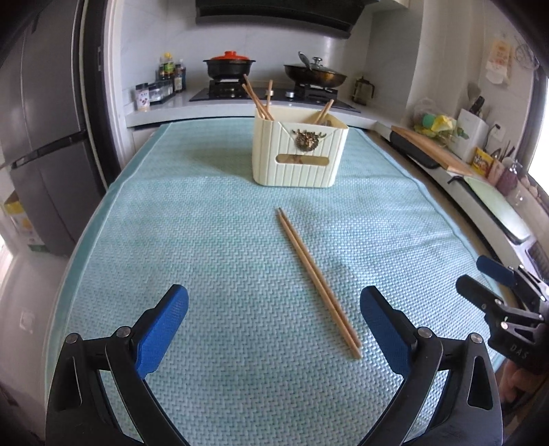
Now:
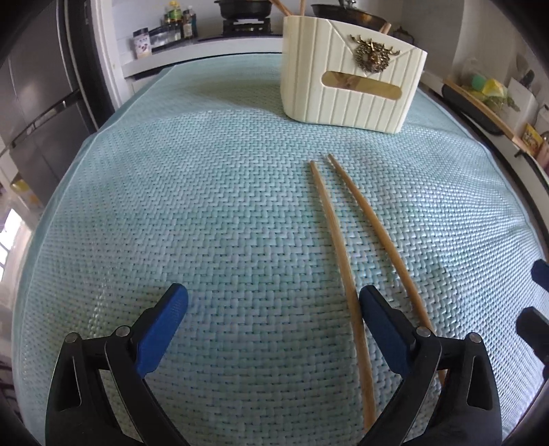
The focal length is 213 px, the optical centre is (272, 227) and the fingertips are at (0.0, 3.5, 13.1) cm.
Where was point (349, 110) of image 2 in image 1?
[294, 176]
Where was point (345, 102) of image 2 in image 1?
[291, 171]
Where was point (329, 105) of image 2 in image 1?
[280, 175]
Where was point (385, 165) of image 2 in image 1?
[313, 211]
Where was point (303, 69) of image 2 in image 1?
[264, 154]
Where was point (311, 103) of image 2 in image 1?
[269, 174]
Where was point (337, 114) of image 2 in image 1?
[286, 179]
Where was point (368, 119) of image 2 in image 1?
[307, 181]
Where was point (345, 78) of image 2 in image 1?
[290, 156]
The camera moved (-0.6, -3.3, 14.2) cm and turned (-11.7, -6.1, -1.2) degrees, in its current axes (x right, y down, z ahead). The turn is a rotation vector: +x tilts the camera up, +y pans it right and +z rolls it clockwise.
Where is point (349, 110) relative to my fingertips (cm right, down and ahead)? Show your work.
Match in image 1: (294, 176)
Lens distortion: too large to triangulate
Depth by eye ≈ 20.0 cm
Right of the camera ≈ 8.6 cm
Down from the camera ≈ -13.0 cm
From the fingertips = (right, down, depth) - fingertips = (8.6, -13.0, 20.0) - (0.0, 3.5, 13.1) = (8.6, -16.5, 6.9) cm
Between the fingers? no
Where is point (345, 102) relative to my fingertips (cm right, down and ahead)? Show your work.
Match in image 1: (291, 171)
Lens distortion: too large to triangulate
Depth by eye ≈ 19.3 cm
Right of the camera ≈ 8.0 cm
Down from the camera ≈ -13.6 cm
From the fingertips = (right, down, depth) - fingertips = (8.0, -13.6, 19.3) - (0.0, 3.5, 13.1) = (8.0, -17.1, 6.2) cm
Between the fingers? no
